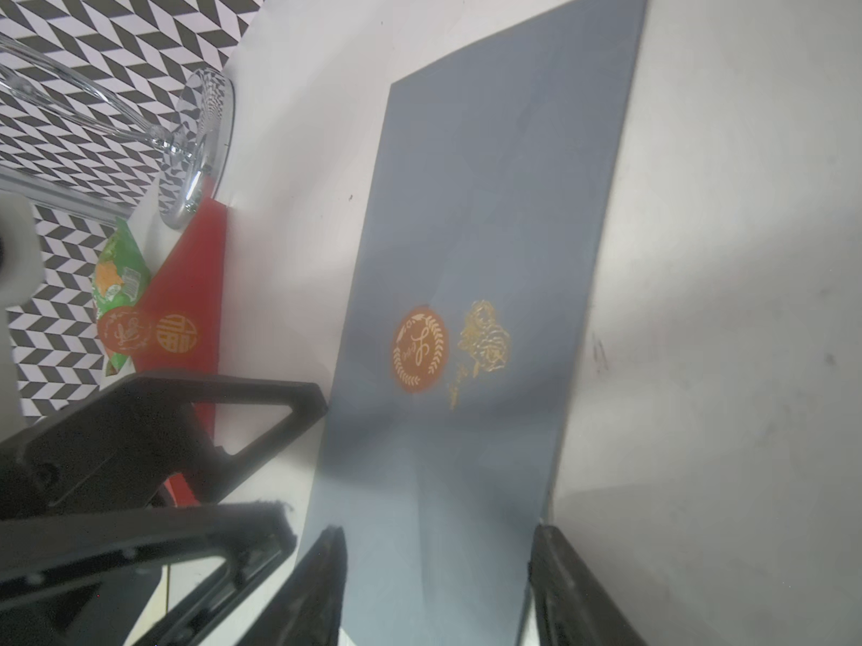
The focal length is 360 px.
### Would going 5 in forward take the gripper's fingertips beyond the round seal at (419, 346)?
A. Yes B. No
A. Yes

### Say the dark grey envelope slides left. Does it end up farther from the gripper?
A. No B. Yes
A. No

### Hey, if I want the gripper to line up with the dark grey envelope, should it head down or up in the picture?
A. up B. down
A. up

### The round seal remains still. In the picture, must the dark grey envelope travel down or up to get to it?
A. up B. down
B. down

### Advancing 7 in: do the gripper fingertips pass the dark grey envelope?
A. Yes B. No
A. Yes

